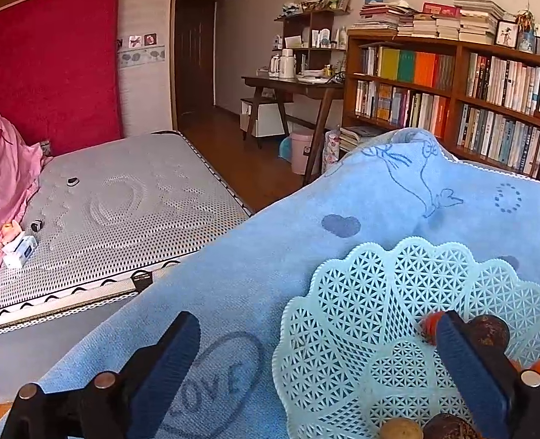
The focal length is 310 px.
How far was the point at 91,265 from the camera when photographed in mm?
860

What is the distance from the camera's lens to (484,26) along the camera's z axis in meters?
0.89

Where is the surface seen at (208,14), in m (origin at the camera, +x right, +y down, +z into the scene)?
(-1.229, -3.608, 4.590)

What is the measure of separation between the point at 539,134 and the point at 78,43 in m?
3.54

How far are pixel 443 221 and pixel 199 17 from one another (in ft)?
18.62

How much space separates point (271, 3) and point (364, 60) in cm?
197.0

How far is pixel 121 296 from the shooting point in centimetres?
81.7

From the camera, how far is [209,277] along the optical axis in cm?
21.3

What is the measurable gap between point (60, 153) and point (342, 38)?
2.75 m

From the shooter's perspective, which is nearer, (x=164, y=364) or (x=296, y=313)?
(x=164, y=364)

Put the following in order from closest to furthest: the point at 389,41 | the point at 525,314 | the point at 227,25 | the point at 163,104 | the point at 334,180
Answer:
the point at 525,314
the point at 334,180
the point at 389,41
the point at 163,104
the point at 227,25

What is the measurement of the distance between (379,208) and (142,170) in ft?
4.88

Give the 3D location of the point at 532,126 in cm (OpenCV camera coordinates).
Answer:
(105.3, -40.4, 89.4)

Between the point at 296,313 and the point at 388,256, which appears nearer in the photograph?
the point at 296,313

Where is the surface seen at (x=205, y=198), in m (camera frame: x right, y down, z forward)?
(-0.264, -0.085, 1.240)

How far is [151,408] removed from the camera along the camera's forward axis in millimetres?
73

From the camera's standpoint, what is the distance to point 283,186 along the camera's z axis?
2235 mm

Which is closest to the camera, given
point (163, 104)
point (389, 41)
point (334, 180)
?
point (334, 180)

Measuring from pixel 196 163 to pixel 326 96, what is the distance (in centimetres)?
91.3

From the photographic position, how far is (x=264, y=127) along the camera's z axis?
3.00 m

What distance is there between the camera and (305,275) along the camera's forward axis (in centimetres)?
21.0

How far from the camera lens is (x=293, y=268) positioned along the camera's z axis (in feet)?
0.71

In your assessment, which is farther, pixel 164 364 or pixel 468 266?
pixel 468 266
